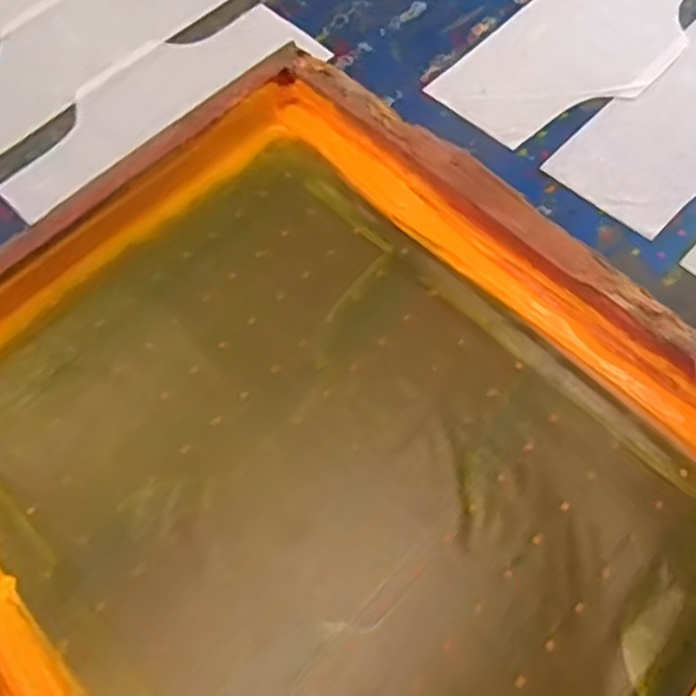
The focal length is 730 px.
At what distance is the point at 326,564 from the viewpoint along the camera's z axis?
0.537 m

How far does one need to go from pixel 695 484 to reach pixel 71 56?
762 millimetres

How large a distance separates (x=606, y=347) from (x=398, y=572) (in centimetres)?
22.0

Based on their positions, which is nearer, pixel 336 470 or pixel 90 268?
pixel 336 470

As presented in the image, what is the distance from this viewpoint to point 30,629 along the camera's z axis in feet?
1.855

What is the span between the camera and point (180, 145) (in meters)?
0.691

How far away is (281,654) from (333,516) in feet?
0.294

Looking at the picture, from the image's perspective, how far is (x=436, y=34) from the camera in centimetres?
73.4

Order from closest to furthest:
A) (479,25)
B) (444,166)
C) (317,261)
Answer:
(444,166)
(317,261)
(479,25)

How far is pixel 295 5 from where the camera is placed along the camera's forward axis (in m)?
0.796

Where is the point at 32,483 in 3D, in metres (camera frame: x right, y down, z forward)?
(-0.228, 0.096, 0.615)

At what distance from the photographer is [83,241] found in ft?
2.257

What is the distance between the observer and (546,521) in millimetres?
511

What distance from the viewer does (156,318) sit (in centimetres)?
65.5

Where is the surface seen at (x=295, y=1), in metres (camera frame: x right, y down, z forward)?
(-0.058, -0.388, 0.799)

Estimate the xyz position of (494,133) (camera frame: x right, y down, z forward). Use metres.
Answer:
(0.139, -0.206, 0.667)

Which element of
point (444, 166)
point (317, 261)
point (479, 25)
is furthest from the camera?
point (479, 25)

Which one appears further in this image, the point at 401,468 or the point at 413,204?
the point at 413,204

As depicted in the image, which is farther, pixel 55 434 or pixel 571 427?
pixel 55 434

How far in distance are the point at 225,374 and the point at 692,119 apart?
0.477m

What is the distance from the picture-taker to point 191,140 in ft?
2.230

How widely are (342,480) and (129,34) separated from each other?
1.893ft

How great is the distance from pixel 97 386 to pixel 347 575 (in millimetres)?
259
